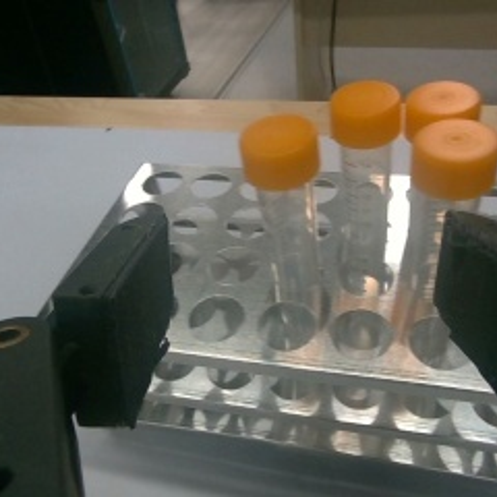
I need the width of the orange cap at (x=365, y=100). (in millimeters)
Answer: 19 mm
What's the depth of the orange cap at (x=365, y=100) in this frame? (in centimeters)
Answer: 12.9 cm
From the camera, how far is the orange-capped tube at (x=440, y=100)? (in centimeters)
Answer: 12.7 cm
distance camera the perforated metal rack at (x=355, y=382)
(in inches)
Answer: 5.2 in
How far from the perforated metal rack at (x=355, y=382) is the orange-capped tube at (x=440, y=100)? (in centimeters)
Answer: 8.4 cm
